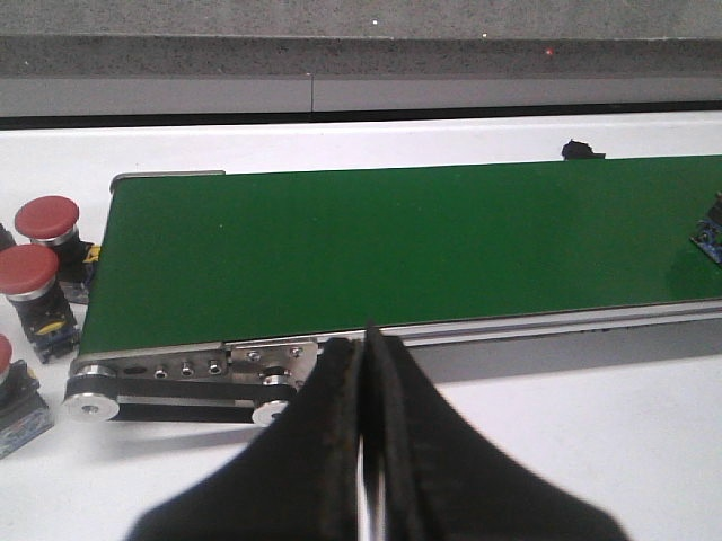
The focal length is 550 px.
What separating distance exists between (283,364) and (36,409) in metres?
0.14

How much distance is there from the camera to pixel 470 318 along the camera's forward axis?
337 millimetres

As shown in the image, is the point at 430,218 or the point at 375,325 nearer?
the point at 375,325

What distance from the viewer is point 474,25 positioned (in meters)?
0.57

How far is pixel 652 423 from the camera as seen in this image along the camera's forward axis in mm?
372

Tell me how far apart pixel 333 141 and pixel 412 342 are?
0.29 m

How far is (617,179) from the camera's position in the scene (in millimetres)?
446

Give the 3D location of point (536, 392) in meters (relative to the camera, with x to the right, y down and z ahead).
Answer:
(0.120, 0.101, 0.382)

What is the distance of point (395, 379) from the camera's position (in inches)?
3.84

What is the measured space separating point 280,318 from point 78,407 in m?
0.11

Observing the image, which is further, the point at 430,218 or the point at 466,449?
the point at 430,218

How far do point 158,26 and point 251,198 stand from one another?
0.739 feet

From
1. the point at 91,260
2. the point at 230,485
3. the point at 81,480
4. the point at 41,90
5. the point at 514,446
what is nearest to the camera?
the point at 230,485

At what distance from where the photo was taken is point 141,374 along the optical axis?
305mm

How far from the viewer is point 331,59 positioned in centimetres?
54.0

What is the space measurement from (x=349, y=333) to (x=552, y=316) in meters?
0.13

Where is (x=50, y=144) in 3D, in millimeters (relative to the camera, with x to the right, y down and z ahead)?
(-295, -95, 528)

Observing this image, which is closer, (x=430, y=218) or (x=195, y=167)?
(x=430, y=218)

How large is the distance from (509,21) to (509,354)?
14.18 inches

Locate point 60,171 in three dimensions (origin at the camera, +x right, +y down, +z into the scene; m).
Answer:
(-0.272, -0.066, 0.502)

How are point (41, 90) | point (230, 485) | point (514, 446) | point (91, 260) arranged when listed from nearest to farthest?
point (230, 485), point (514, 446), point (91, 260), point (41, 90)

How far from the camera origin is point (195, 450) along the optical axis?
1.107 ft

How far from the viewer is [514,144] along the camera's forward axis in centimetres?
59.1
